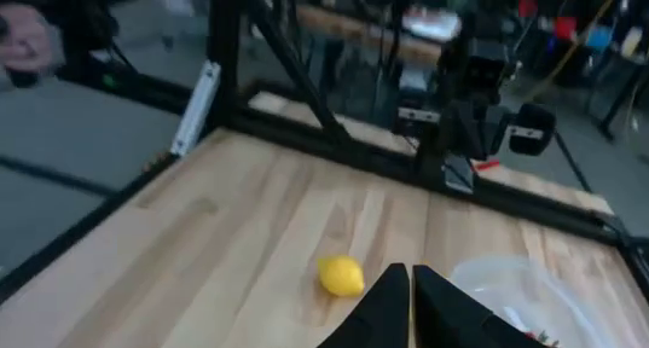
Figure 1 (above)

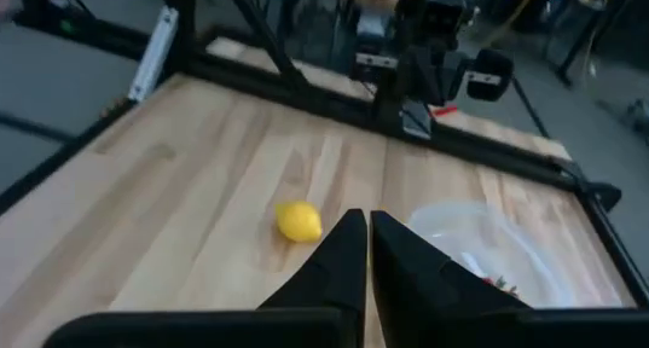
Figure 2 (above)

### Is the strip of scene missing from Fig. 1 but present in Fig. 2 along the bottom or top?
Bottom.

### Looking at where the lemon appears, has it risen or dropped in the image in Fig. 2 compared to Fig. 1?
Risen.

